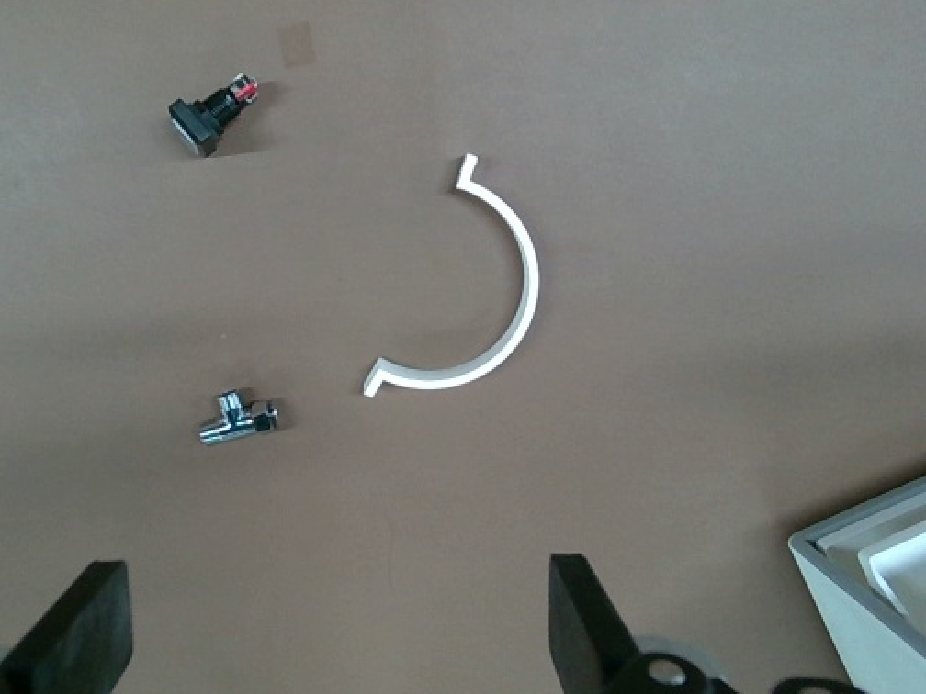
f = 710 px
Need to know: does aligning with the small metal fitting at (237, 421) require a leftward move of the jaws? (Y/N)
Y
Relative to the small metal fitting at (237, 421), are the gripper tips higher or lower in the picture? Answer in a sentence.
The gripper tips are lower in the picture.
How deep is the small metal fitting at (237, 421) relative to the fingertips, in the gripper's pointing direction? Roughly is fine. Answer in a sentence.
In the gripper's forward direction, the gap from the tips to the small metal fitting at (237, 421) measures 15 in.
